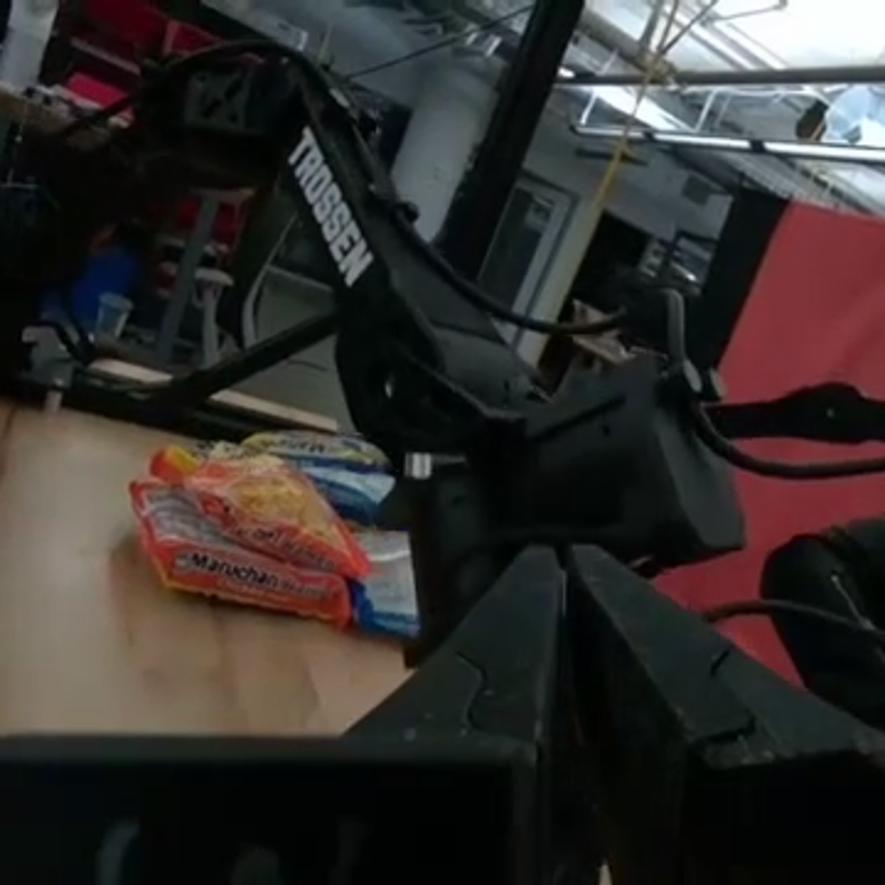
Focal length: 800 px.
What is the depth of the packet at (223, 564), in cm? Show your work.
True size ≈ 13.6 cm
Opposite edges: (135, 516), (331, 624)
Size in pixels = √((331 − 135)² + (624 − 516)²) = 224 px
Depth = focal length × true size / size in pixels = 800 × 13.6 / 224 = 48.6 cm
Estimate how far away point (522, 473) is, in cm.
29.0
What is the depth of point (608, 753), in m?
0.084
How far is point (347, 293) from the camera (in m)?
0.345
